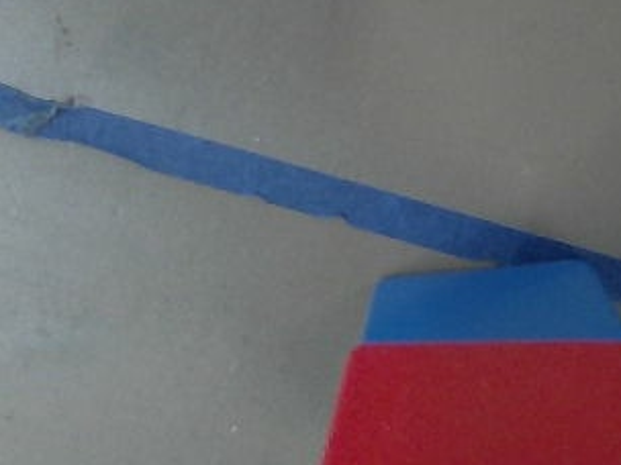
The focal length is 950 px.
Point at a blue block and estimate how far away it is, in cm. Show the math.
Pixel: (538, 302)
Endpoints: (372, 303), (609, 301)
Apparent size = sqrt((609 - 372)**2 + (303 - 301)**2) = 237 px
Real size ~ 4.8 cm
Depth = focal length * real size / apparent size = 950 * 4.8 / 237 = 19.2 cm
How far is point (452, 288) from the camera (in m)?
0.199
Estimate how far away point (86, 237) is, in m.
0.211
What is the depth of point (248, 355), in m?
0.218
